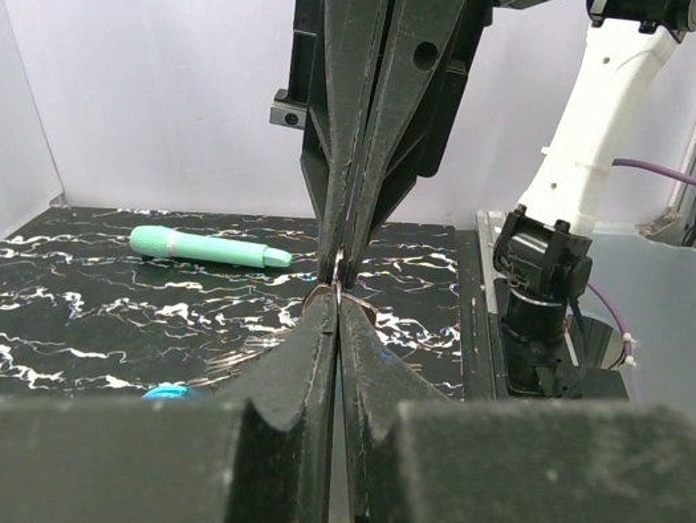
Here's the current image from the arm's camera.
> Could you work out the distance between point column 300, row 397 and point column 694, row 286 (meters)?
Best guess: 0.754 m.
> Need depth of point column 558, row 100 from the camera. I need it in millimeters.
Looks like 731 mm.
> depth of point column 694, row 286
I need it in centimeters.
Looks like 67.6 cm.
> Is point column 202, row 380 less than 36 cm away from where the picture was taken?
no
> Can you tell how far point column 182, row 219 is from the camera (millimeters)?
Estimated at 857 mm.
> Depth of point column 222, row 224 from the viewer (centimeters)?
It's about 83.9 cm away.
